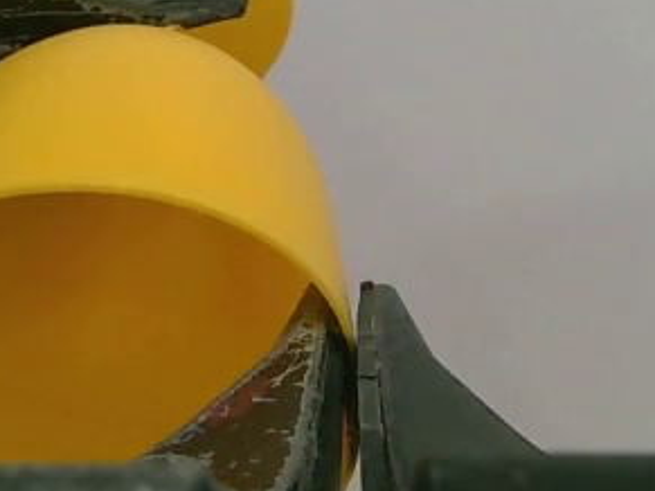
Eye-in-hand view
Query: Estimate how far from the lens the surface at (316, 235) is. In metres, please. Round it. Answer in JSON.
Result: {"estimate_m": 0.13}
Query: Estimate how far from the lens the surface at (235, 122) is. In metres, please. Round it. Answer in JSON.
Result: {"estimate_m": 0.14}
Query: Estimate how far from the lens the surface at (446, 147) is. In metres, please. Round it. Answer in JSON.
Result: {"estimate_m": 0.58}
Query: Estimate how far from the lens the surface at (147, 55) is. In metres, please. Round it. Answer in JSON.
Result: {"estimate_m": 0.15}
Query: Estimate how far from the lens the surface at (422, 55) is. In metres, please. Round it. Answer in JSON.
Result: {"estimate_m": 0.58}
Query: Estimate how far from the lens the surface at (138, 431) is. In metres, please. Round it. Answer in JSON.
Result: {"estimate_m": 0.17}
